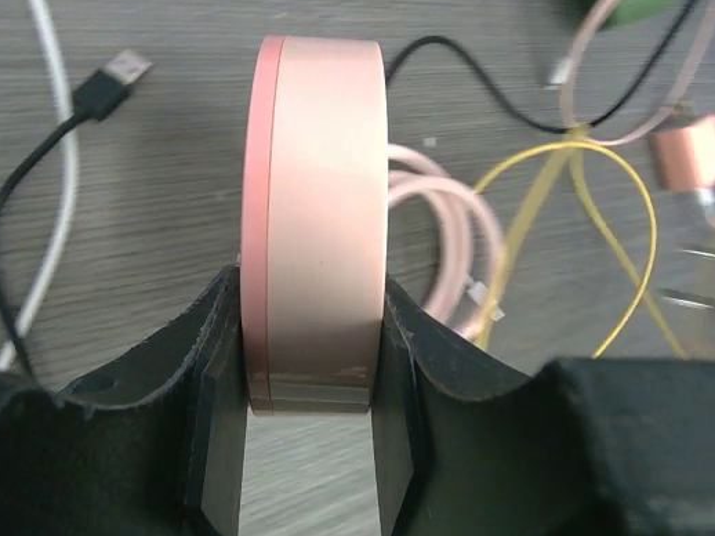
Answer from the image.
**Question:** If this photo were flipped upside down, would the round socket appear above the USB connector?
**Answer:** Yes

**Question:** If the USB connector and the round socket were both pushed rightward across the camera's view, which of the round socket or the USB connector would be in the lead?
**Answer:** The round socket

**Question:** When the round socket is pulled away from the USB connector, which side of the round socket goes first, left or right?
**Answer:** Right

